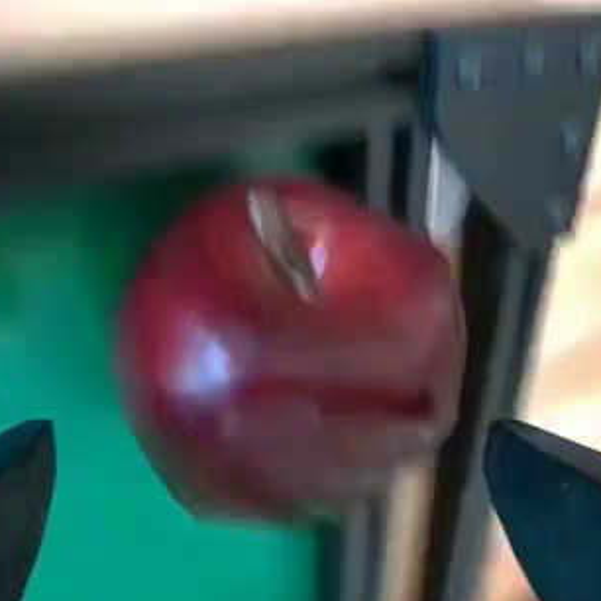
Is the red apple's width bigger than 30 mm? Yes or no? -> yes
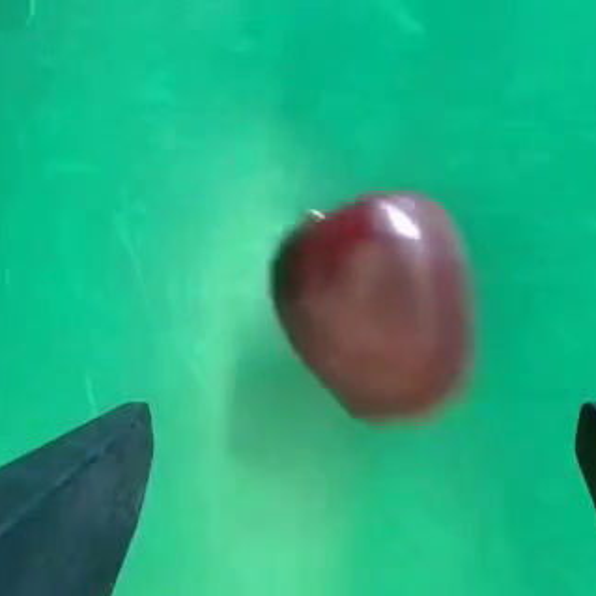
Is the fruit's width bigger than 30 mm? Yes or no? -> yes
